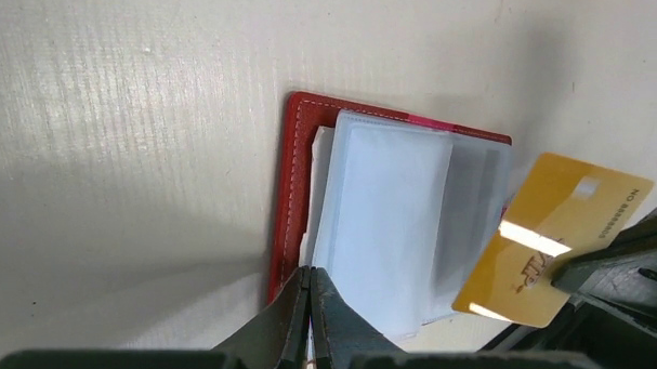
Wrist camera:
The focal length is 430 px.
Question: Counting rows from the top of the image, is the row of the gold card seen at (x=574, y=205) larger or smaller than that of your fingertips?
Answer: smaller

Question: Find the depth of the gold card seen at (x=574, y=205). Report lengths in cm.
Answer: 18.4 cm

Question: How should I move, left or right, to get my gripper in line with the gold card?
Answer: right

